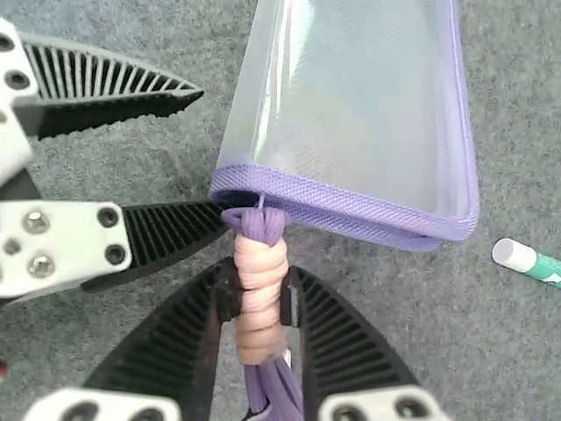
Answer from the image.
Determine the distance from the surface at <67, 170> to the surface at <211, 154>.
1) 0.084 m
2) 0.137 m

1

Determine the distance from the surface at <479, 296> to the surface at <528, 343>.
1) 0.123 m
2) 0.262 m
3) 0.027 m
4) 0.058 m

4

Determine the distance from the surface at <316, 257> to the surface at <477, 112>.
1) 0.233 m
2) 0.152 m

2

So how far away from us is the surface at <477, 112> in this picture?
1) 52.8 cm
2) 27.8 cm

2

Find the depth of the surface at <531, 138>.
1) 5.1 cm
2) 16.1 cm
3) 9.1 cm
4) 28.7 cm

4

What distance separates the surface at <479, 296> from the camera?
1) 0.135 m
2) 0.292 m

2

